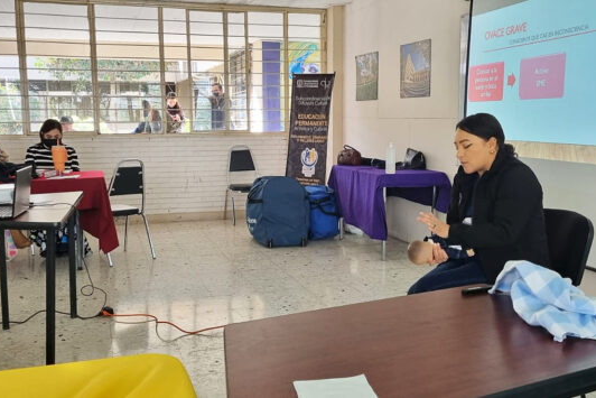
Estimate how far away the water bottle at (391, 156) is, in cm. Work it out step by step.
Endpoints: (390, 142), (390, 173)
Physical span ≈ 26.1 cm
Span in pixels = 173 - 142 = 31 px
Focal length ≈ 610 px
Depth = focal length * physical span / span in pixels = 610 * 26.1 / 31 = 513.6 cm
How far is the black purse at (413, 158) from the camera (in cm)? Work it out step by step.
Endpoints: (396, 163), (426, 163)
Physical span ≈ 26.6 cm
Span in pixels = 426 - 396 = 30 px
Depth = focal length * physical span / span in pixels = 610 * 26.6 / 30 = 540.9 cm
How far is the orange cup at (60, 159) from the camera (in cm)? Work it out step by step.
Endpoints: (58, 145), (62, 173)
Physical span ≈ 21.3 cm
Span in pixels = sqrt((62 - 58)^2 + (173 - 145)^2) = 28 px
Depth = focal length * physical span / span in pixels = 610 * 21.3 / 28 = 464.0 cm
